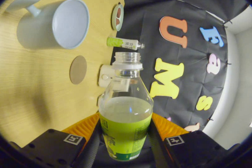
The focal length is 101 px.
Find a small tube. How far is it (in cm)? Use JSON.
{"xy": [124, 42], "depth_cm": 50.5}
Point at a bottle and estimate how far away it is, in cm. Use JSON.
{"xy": [125, 108], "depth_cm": 9.6}
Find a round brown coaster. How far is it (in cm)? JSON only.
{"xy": [78, 69], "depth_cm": 33.1}
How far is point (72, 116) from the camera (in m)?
0.320
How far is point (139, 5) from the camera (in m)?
0.675
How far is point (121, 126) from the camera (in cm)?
9.2
